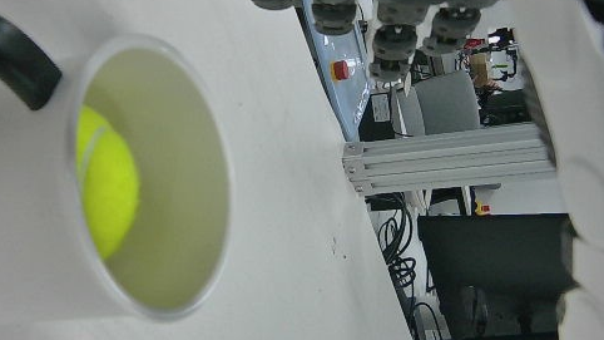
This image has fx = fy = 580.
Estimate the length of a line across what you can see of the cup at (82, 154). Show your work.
Real size ~ 8.0 cm
Endpoints: (82, 58), (82, 316)
Size in the image = 316 - 58 = 258 px
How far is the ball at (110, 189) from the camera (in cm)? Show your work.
Real size ~ 5.4 cm
Endpoints: (99, 115), (119, 246)
Size in the image = sqrt((119 - 99)**2 + (246 - 115)**2) = 133 px
Depth = focal length * real size / size in the image = 580 * 5.4 / 133 = 23.5 cm
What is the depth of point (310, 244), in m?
0.562
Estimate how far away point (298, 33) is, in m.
0.599
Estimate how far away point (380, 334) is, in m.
0.773
